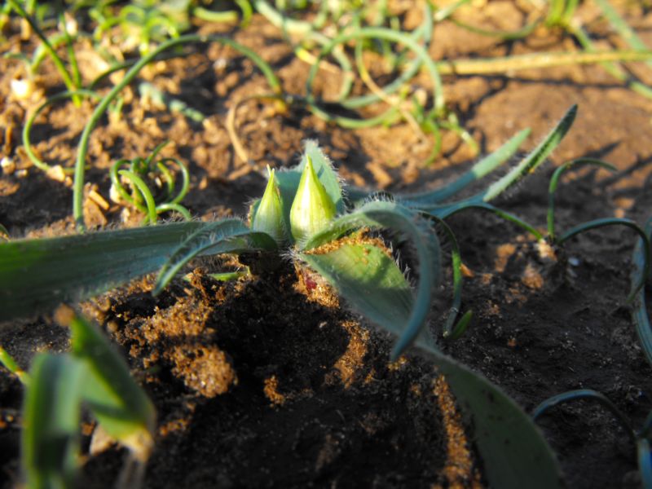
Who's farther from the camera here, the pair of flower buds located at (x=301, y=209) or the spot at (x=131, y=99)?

The spot at (x=131, y=99) is further.

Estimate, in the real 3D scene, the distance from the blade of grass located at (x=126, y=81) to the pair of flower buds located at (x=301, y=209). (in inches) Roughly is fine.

Roughly 3 in in a straight line.

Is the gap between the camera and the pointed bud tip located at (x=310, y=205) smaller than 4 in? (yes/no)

No

